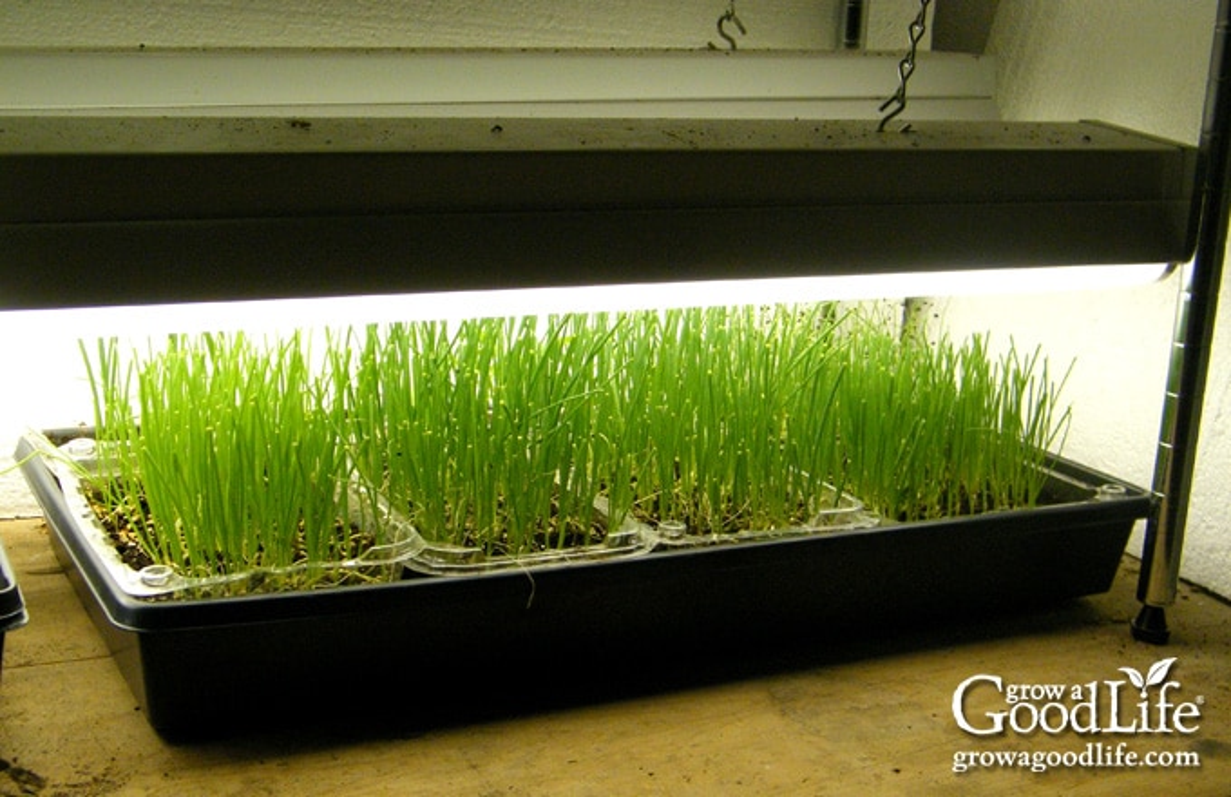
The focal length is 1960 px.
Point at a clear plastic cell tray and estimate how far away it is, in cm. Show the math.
Pixel: (243, 580)
Edge pixels: (69, 508), (417, 551)
Size in pixels = √((417 - 69)² + (551 - 508)²) = 351 px
True size ≈ 16.8 cm
Distance from the camera = focal length × true size / size in pixels = 1960 × 16.8 / 351 = 93.8 cm
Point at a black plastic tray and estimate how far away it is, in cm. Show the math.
Pixel: (580, 613)
Edge pixels: (118, 658), (1123, 549)
Size in pixels = √((1123 - 118)² + (658 - 549)²) = 1011 px
True size ≈ 48.6 cm
Distance from the camera = focal length × true size / size in pixels = 1960 × 48.6 / 1011 = 94.2 cm
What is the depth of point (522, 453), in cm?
96.9
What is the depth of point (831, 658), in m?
1.009
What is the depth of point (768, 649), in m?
1.006
